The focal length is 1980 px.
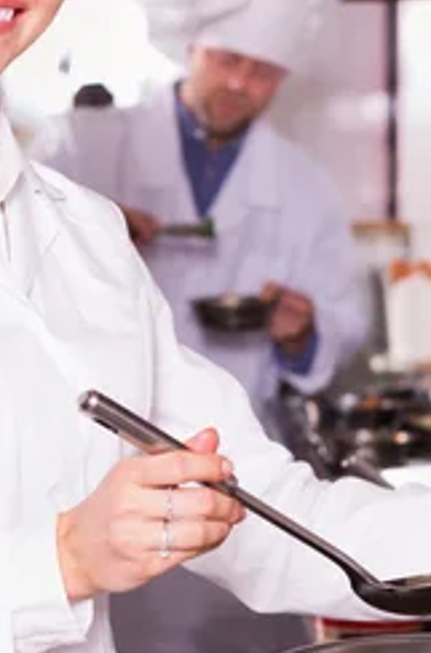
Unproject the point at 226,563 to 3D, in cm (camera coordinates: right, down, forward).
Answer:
(1, 21, 175)

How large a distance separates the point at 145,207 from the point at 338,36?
0.66m

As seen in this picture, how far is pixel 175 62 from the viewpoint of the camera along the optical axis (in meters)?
4.81

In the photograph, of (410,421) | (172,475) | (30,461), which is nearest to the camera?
(172,475)

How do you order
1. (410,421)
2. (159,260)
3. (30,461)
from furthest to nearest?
(159,260)
(410,421)
(30,461)

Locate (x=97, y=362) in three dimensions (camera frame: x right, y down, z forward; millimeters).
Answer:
(-98, 30, 1638)

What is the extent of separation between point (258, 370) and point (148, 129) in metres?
0.66

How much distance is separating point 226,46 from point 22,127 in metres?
0.53

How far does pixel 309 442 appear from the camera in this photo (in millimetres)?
3533

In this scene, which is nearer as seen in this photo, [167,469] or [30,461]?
[167,469]

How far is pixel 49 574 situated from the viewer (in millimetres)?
1361

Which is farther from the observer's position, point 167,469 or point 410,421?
point 410,421

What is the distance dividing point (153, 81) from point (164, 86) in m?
0.03

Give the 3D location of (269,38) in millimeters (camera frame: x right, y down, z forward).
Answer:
(127, -687, 4743)

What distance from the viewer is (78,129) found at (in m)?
4.79

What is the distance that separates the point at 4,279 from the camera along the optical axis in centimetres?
160

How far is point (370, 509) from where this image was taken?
1734 mm

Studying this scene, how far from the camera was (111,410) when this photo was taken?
4.40 feet

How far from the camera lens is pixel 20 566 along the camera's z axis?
137 cm

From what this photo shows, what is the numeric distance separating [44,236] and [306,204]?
10.3 ft

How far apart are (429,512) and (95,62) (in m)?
3.22

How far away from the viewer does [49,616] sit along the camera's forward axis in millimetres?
1367

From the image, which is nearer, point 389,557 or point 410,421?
point 389,557
